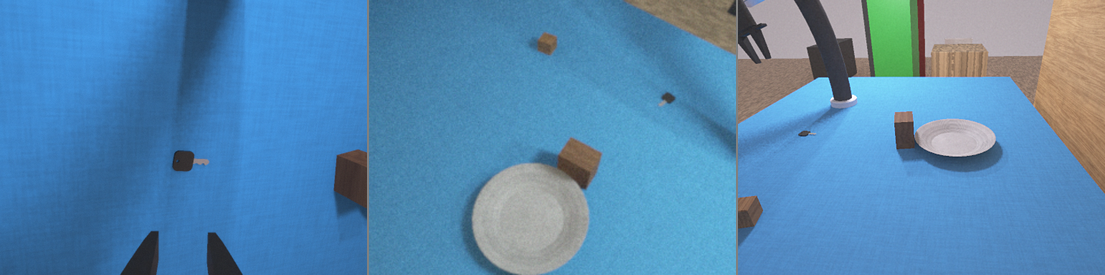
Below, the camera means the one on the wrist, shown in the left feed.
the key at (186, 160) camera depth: 36 cm.
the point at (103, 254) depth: 36 cm.
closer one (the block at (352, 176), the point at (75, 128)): The point at (75, 128).
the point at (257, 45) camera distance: 35 cm.
